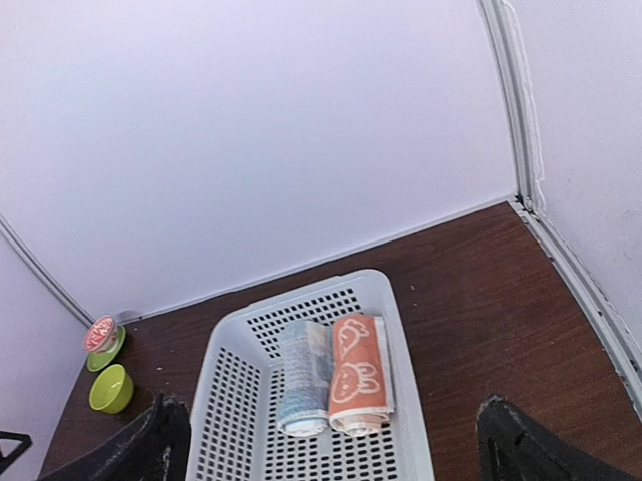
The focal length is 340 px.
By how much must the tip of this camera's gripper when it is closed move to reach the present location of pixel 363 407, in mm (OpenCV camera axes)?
(37, 121, 231)

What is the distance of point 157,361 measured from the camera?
0.61 m

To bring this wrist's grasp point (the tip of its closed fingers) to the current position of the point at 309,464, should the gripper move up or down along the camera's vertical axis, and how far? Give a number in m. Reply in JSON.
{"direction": "down", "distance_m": 0.221}

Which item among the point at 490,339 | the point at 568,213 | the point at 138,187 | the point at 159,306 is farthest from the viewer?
the point at 159,306

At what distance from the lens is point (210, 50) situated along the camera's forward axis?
46.2 cm

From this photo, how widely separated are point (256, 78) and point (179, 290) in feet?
1.69

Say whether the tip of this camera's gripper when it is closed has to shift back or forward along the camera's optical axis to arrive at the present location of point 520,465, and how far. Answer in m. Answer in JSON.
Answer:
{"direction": "back", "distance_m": 0.028}

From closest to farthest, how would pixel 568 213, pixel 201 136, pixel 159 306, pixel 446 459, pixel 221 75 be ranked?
pixel 446 459 < pixel 568 213 < pixel 221 75 < pixel 201 136 < pixel 159 306

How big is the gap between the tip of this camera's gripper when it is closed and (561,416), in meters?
0.34

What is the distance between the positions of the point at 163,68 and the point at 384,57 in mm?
362

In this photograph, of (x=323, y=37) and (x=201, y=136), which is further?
(x=201, y=136)

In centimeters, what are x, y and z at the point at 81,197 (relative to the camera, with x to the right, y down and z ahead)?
(-53.6, -8.9, 61.1)

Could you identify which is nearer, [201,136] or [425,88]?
[425,88]

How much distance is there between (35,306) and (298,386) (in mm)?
835

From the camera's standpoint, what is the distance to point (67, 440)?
1.681 feet

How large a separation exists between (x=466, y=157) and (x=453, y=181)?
5.2 centimetres

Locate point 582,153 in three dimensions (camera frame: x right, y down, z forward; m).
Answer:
(0.342, -0.113, 0.355)

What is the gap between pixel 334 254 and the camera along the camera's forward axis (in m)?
0.67

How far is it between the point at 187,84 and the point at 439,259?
1.669 ft

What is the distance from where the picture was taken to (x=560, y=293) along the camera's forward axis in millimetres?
385

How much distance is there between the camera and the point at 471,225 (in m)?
0.56

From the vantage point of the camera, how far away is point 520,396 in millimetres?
314

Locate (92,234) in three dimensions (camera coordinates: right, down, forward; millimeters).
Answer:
(-546, -8, 668)

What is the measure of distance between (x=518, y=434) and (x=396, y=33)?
1.738 feet

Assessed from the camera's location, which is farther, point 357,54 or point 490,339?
point 357,54

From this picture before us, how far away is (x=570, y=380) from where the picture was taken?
29.5 cm

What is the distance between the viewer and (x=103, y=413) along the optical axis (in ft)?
1.79
